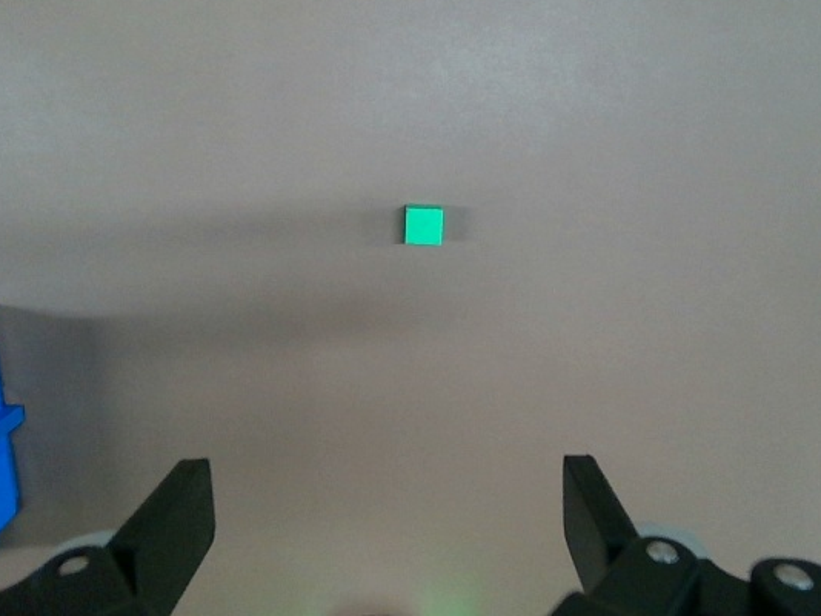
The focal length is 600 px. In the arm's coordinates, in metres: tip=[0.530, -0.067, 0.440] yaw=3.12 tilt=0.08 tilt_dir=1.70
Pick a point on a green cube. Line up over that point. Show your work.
Green cube: at (422, 226)
Where the gripper would land: (407, 229)
Gap right in the image: about 0.014 m
Gap up in the image: about 0.003 m
Image right, in the arm's axes = (cos(yaw), sin(yaw)) = (cos(3.12), sin(3.12)) = (-1.000, 0.022)
Image up, in the arm's axes = (-sin(yaw), cos(yaw)) = (-0.022, -1.000)
Move = gap right * image right + gap up * image up = 0.014 * (-1.000, 0.022) + 0.003 * (-0.022, -1.000) = (-0.014, -0.003) m
Target = tip + move = (0.530, -0.067) + (-0.014, -0.003) = (0.516, -0.070) m
Length of the move = sqrt((-0.014)^2 + (-0.003)^2) = 0.014 m
Lined up to begin with (within 0.02 m)? 0.014 < 0.02, so yes
